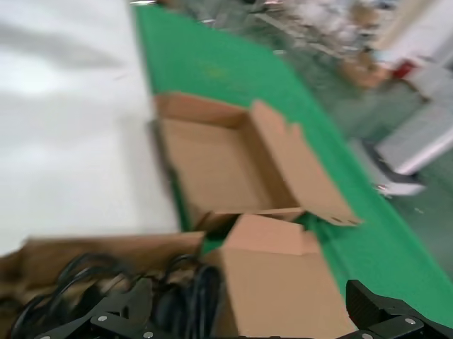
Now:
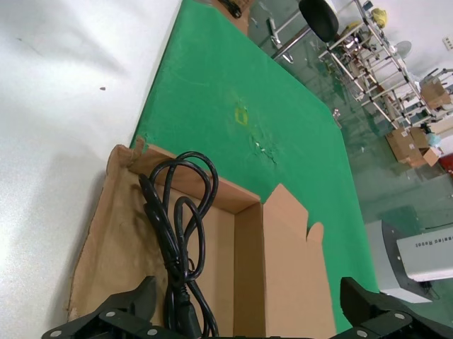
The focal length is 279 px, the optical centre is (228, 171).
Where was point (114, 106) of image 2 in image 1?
[131, 85]
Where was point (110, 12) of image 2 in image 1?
[94, 30]
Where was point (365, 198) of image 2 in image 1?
[338, 128]
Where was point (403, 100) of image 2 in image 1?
[337, 32]
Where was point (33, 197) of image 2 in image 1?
[120, 140]
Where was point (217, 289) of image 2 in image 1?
[245, 168]
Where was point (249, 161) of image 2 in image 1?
[229, 98]
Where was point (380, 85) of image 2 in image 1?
[310, 26]
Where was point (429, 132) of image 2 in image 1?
[368, 50]
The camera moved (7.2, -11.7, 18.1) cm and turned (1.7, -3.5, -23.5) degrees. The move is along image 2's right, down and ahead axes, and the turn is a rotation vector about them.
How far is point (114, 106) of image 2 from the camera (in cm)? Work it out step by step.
Same point in image 1: (131, 85)
Lens distortion: small
Without the rotation = (131, 85) rotated by (-1.7, 3.5, 23.5) degrees = (189, 68)
Shift in x = 189 - 114 = 75 px
Pixels from centre = 189 - 228 = -39 px
Depth = (focal length · move right - pixels from centre · move ahead) / shift = (279 · 7.2 - (-39) · 18.1) / 75 = (2008.8 - (-705.9)) / 75 = 2714.7 / 75 = 36.2 cm
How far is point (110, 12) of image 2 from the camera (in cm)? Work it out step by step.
Same point in image 1: (94, 30)
Lens distortion: small
Without the rotation = (94, 30) rotated by (-1.7, 3.5, 23.5) degrees = (178, 6)
Shift in x = 178 - 110 = 68 px
Pixels from centre = 178 - 228 = -50 px
Depth = (focal length · move right - pixels from centre · move ahead) / shift = (279 · 7.2 - (-50) · 18.1) / 68 = (2008.8 - (-905)) / 68 = 2913.8 / 68 = 42.9 cm
